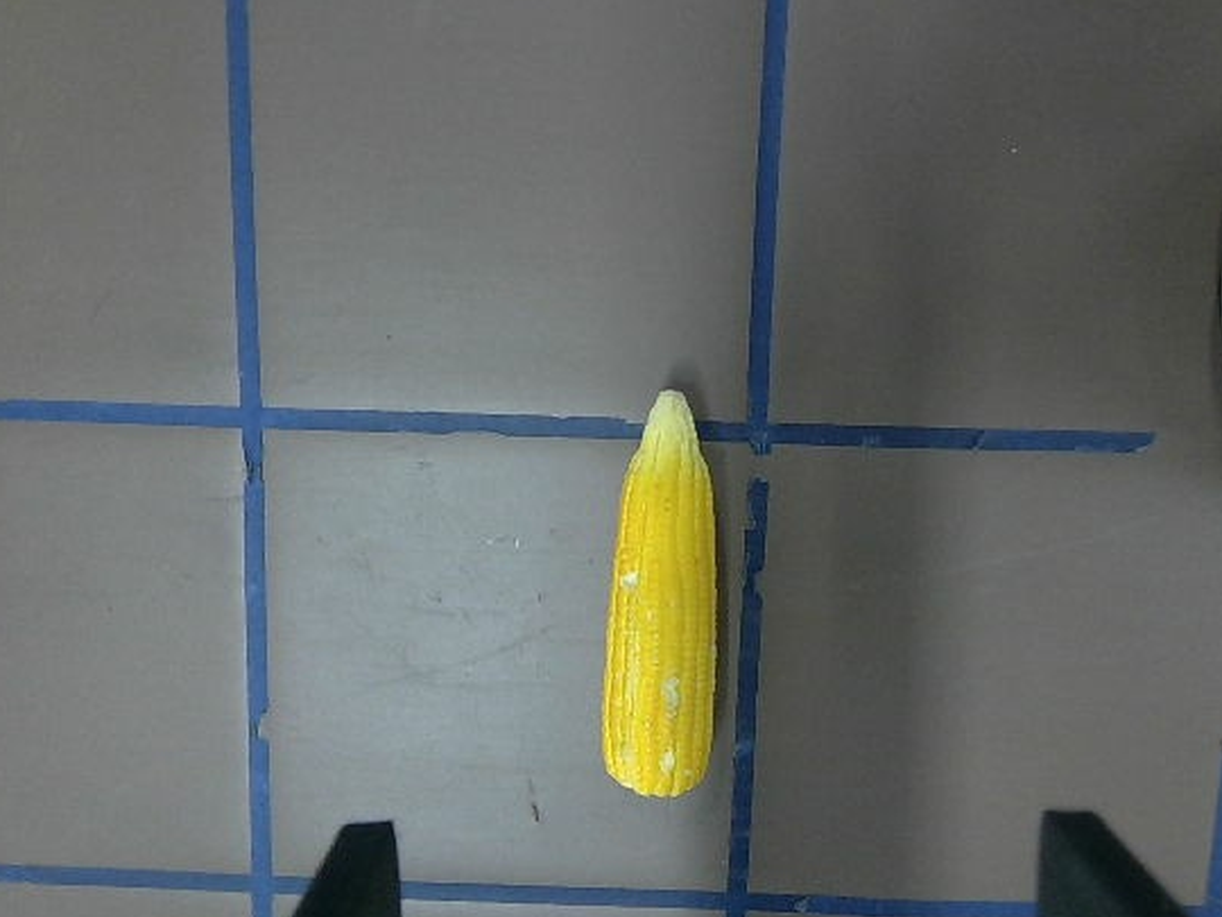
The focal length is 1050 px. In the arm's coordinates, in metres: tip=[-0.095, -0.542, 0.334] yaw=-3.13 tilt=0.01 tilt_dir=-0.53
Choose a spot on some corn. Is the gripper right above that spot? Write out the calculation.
Corn: at (661, 607)
Where the gripper would land: (666, 524)
Error right in the picture ≈ -0.002 m
Error up in the picture ≈ -0.036 m
Picture right, in the arm's axes = (cos(yaw), sin(yaw)) = (cos(-3.13), sin(-3.13)) = (-1.000, -0.012)
Picture up, in the arm's axes = (-sin(yaw), cos(yaw)) = (0.012, -1.000)
Move = error right × picture right + error up × picture up = -0.002 × (-1.000, -0.012) + (-0.036) × (0.012, -1.000) = (0.002, 0.036) m
New position = tip + move = (-0.095, -0.542) + (0.002, 0.036) = (-0.093, -0.506) m
Distance to move = √(0.002² + 0.036²) = 0.036 m
Lined up (within 0.02 m)? 0.036 ≥ 0.02, so no
